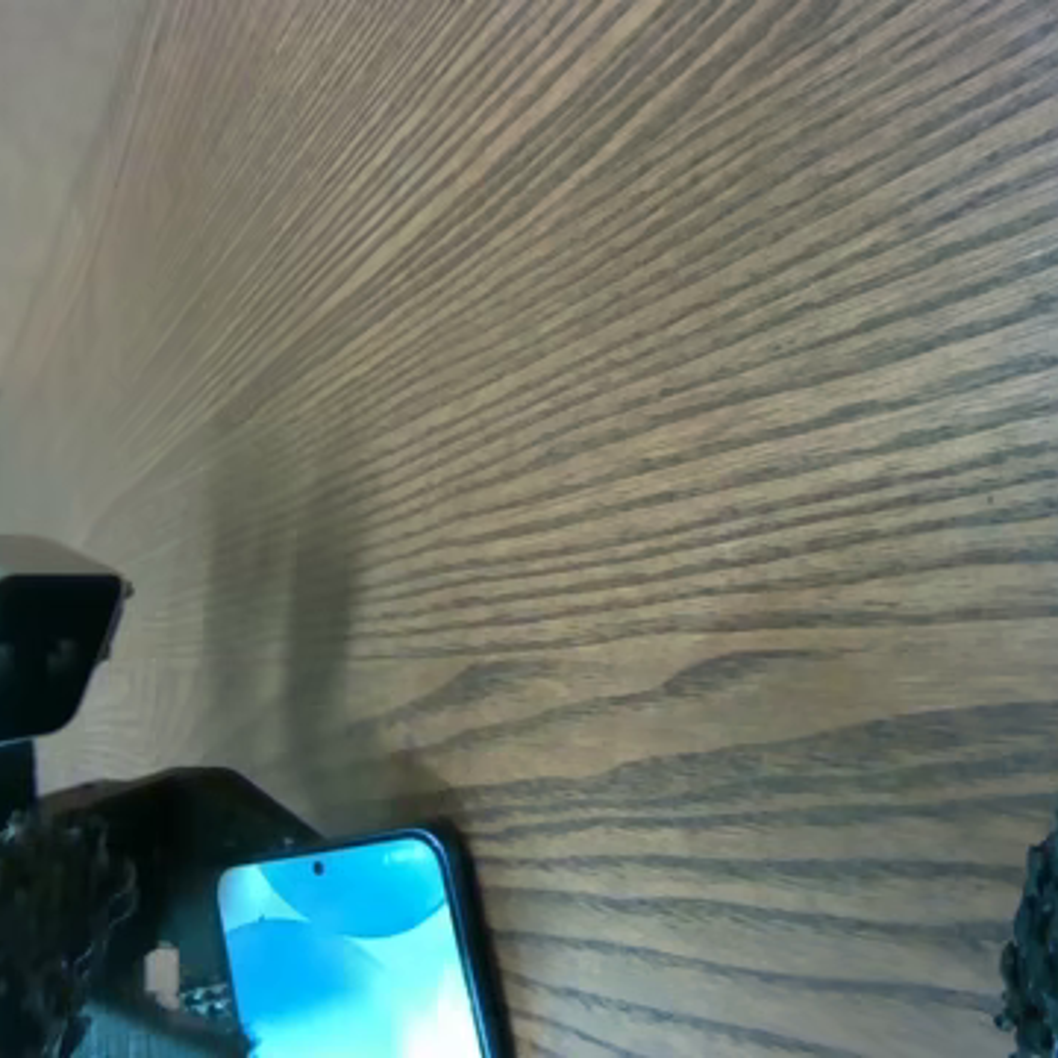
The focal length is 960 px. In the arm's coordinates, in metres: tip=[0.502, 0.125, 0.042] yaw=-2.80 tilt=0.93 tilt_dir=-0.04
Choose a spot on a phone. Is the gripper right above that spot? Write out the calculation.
Phone: at (360, 968)
Spot straight below the gripper: (878, 756)
Error right in the picture ≈ -0.124 m
Error up in the picture ≈ -0.087 m
Picture right, in the arm's axes = (cos(yaw), sin(yaw)) = (cos(-2.80), sin(-2.80)) = (-0.942, -0.335)
Picture up, in the arm's axes = (-sin(yaw), cos(yaw)) = (0.335, -0.942)
Move = error right · picture right + error up · picture up = -0.124 · (-0.942, -0.335) + (-0.087) · (0.335, -0.942) = (0.088, 0.123) m
Target = tip + move = (0.502, 0.125) + (0.088, 0.123) = (0.590, 0.248) m
Length of the move = √(0.088² + 0.123²) = 0.151 m
Lined up (within 0.02 m)? 0.151 ≥ 0.02, so no
